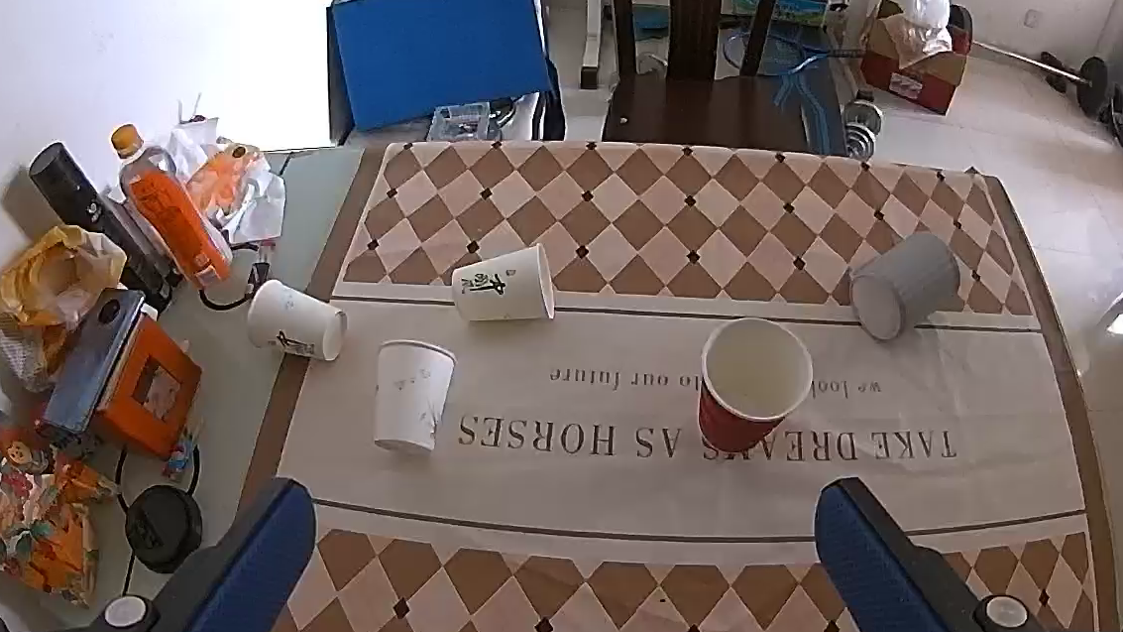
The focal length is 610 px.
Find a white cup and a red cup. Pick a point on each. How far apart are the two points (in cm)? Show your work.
White cup: at (411, 396), depth ≈ 50.6 cm
Red cup: at (753, 386), depth ≈ 49.0 cm
Gap across the image ≈ 28.8 cm
Depth gap = 50.6 - 49.0 = 1.6 cm
Total distance = √(gap across the image² + depth gap²) = √(28.8² + 1.6²) = 28.8 cm
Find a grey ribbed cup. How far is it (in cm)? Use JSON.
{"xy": [905, 287], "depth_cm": 52.1}
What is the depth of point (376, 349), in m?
0.602
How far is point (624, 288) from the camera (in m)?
0.629
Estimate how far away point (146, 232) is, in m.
0.619
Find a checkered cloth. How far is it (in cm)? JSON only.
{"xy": [657, 604], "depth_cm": 44.9}
